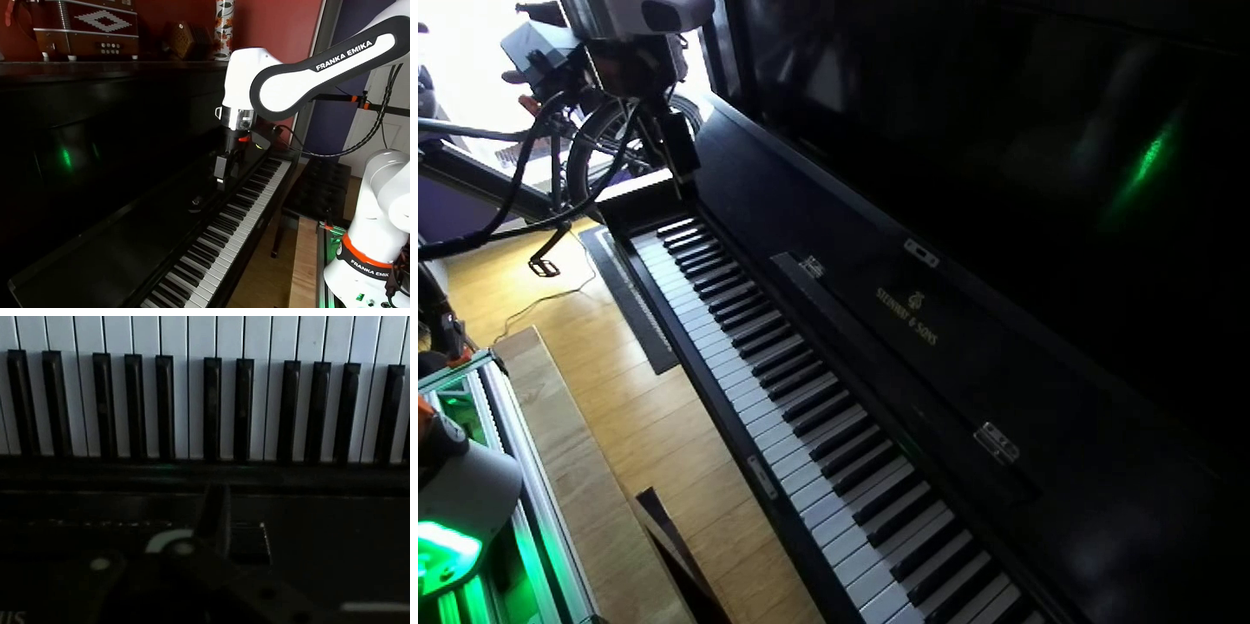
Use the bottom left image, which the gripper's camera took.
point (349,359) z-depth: 40.0 cm
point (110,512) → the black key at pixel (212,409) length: 13.1 cm
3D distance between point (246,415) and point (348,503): 12.5 cm
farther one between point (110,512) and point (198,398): Point (198,398)
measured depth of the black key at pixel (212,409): 41.9 cm
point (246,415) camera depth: 42.0 cm
